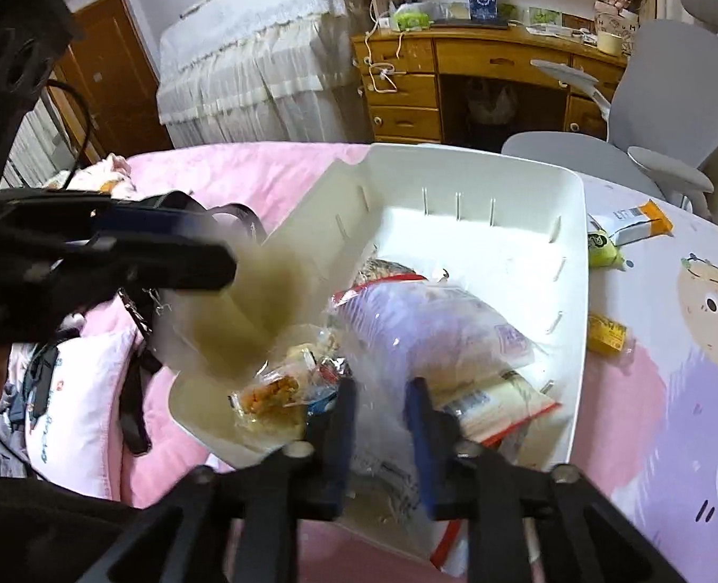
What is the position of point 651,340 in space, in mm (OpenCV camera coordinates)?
(266, 43, 205)

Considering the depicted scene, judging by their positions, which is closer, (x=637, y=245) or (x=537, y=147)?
(x=637, y=245)

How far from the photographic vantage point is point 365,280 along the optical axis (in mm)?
276

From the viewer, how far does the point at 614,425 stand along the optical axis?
178 millimetres

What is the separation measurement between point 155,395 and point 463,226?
0.541 metres

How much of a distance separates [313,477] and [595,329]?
0.248m

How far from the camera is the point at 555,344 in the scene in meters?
0.208

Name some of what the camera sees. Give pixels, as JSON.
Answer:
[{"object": "purple bag", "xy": [433, 330]}]

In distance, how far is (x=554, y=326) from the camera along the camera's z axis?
8.88 inches

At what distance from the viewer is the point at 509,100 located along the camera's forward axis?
46.55 inches

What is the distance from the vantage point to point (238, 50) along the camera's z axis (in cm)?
118.6

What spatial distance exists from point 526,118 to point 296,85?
1.063m

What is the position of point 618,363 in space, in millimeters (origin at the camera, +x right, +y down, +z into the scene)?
(218, 60, 205)

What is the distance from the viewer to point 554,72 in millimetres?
643

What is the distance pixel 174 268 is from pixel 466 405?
0.135m

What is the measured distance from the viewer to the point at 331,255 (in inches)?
13.33

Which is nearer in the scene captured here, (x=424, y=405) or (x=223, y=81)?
(x=424, y=405)

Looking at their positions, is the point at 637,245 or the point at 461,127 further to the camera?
the point at 461,127
